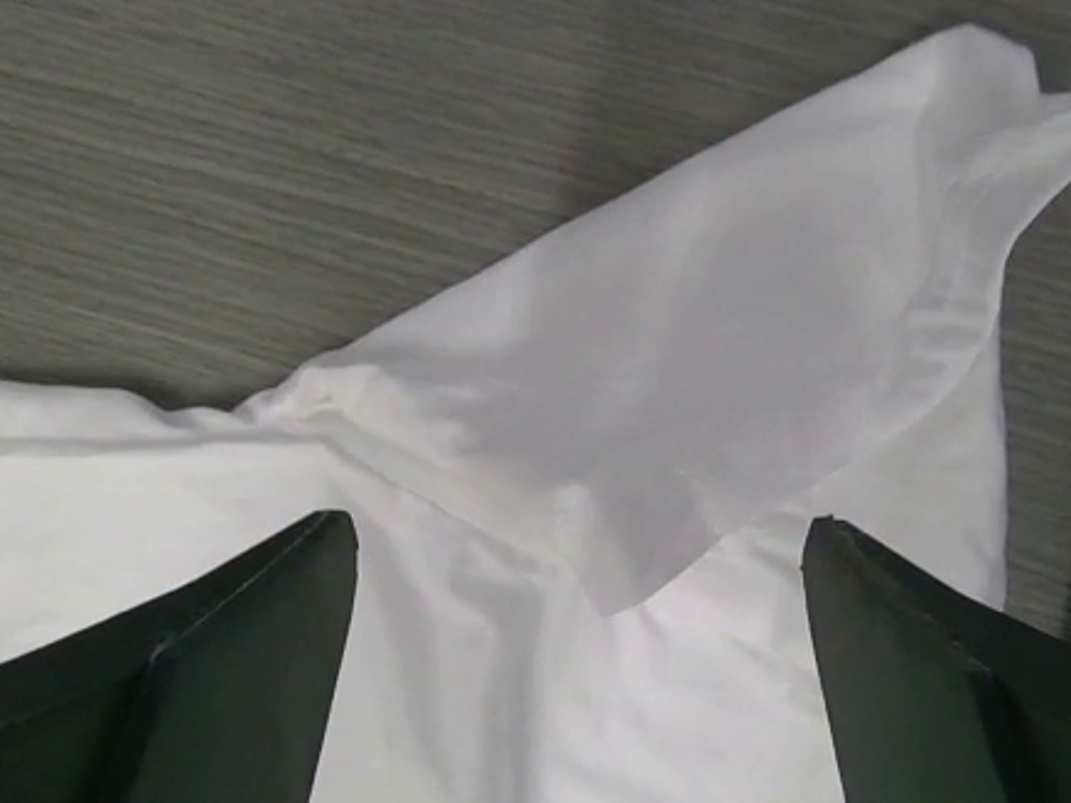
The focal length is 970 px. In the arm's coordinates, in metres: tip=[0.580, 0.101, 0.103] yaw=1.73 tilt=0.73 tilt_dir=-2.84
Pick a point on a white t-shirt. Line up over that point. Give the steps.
White t-shirt: at (576, 801)
Going straight down, the gripper lands at: (603, 477)
Error right in the image ~ -0.012 m
Error up in the image ~ -0.097 m
Image right, in the arm's axes = (cos(yaw), sin(yaw)) = (cos(1.73), sin(1.73)) = (-0.159, 0.987)
Image up, in the arm's axes = (-sin(yaw), cos(yaw)) = (-0.987, -0.159)
Move = error right * image right + error up * image up = -0.012 * (-0.159, 0.987) + (-0.097) * (-0.987, -0.159) = (0.098, 0.004) m
Target = tip + move = (0.580, 0.101) + (0.098, 0.004) = (0.678, 0.105) m
Distance to move = sqrt(0.098**2 + 0.004**2) = 0.098 m
Lined up before the move (within 0.02 m)? 0.098 >= 0.02, so no
